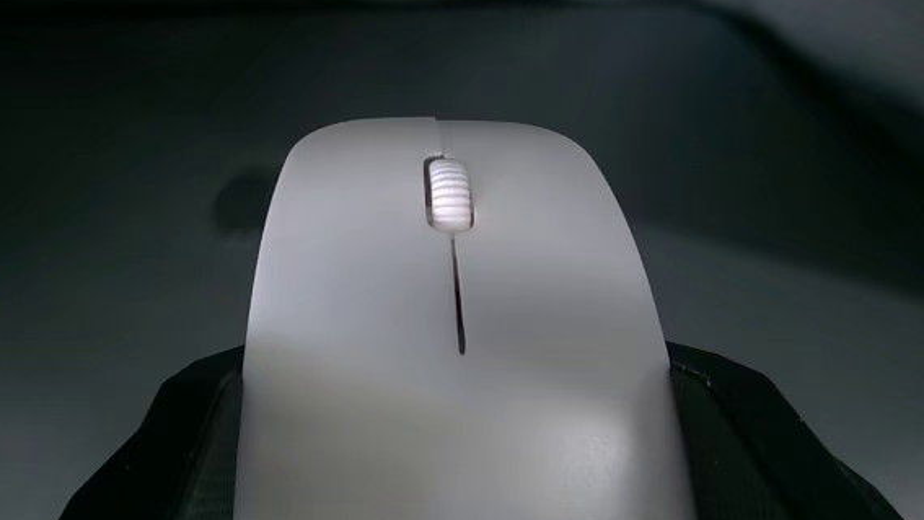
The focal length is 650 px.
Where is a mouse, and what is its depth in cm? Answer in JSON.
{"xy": [465, 517], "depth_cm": 7.3}
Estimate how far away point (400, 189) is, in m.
0.10
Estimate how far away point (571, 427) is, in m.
0.08
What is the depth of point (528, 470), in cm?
7.6
